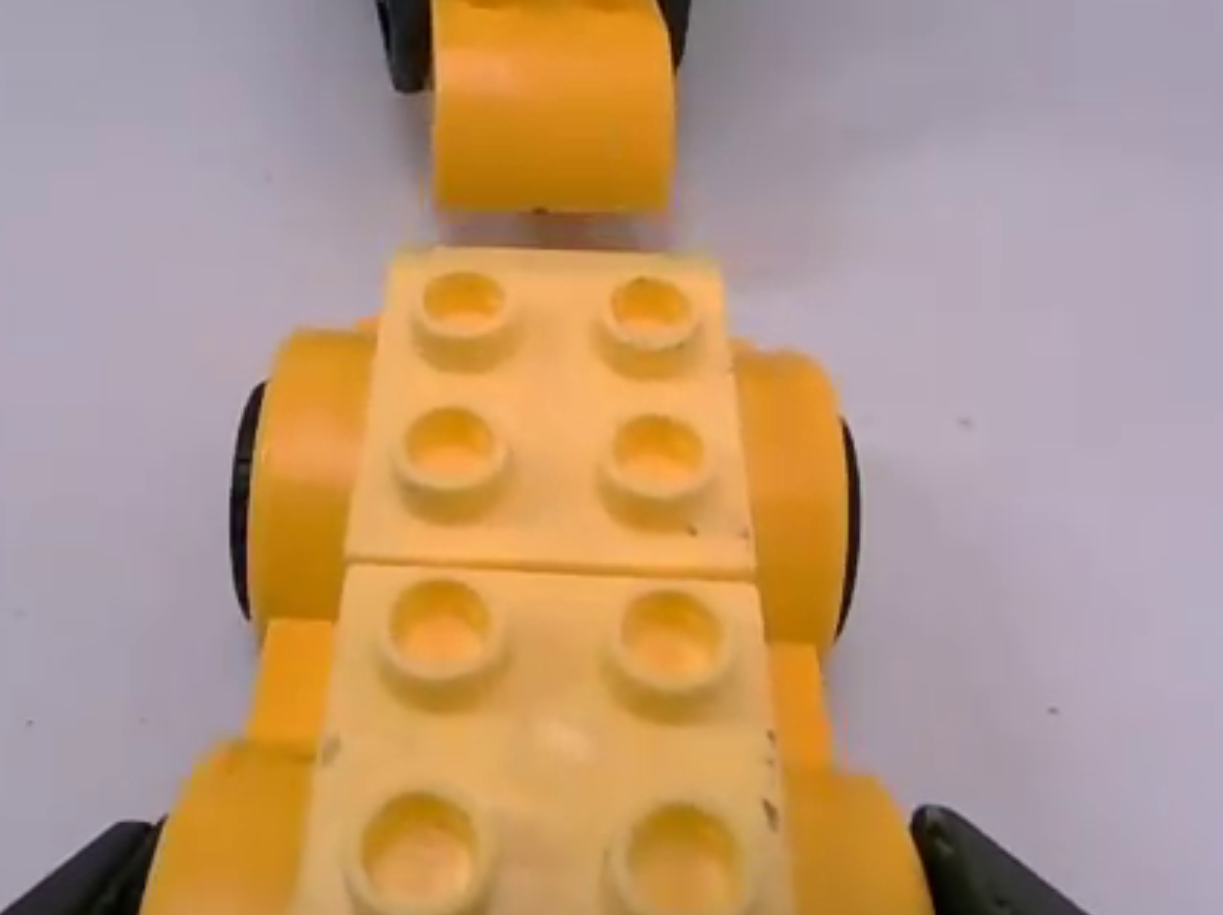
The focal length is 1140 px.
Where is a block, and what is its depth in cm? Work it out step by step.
Pixel: (553, 50)
Edge pixels: (434, 55), (669, 55)
Apparent size = 669 − 434 = 235 px
Actual size ≈ 3.1 cm
Depth = focal length × actual size / apparent size = 1140 × 3.1 / 235 = 15.0 cm
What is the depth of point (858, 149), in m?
0.192
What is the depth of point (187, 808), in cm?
8.1
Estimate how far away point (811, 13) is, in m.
0.221
